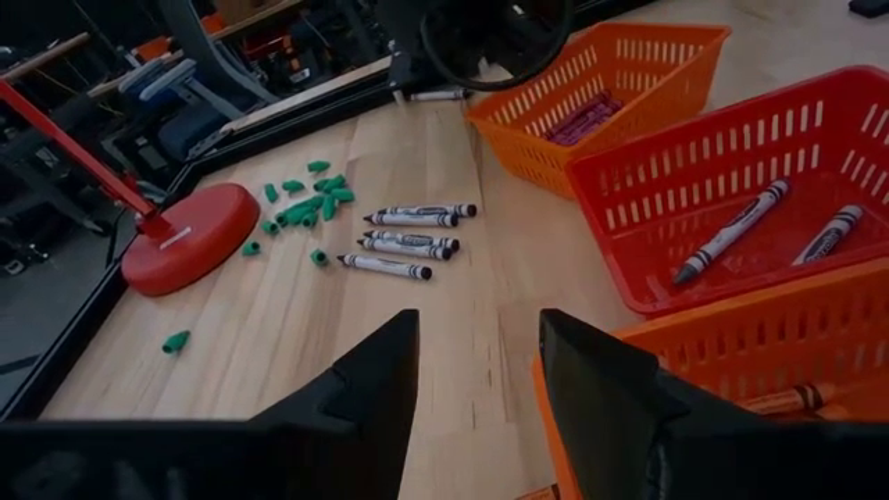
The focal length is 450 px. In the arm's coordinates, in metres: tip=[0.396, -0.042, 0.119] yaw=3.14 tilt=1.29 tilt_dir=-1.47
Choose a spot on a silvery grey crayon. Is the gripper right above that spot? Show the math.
Silvery grey crayon: pixel (754, 210)
Spot straight below the gripper: below the picture
Error right in the picture ~ 0.132 m
Error up in the picture ~ 0.133 m
Picture right, in the arm's axes = (cos(yaw), sin(yaw)) = (cos(3.14), sin(3.14)) = (-1.000, 0.002)
Picture up, in the arm's axes = (-sin(yaw), cos(yaw)) = (-0.002, -1.000)
Move = error right * picture right + error up * picture up = 0.132 * (-1.000, 0.002) + 0.133 * (-0.002, -1.000) = (-0.132, -0.133) m
Target = tip + move = (0.396, -0.042) + (-0.132, -0.133) = (0.264, -0.175) m
Length of the move = sqrt((-0.132)**2 + (-0.133)**2) = 0.187 m
Lined up (within 0.02 m)? 0.187 >= 0.02, so no
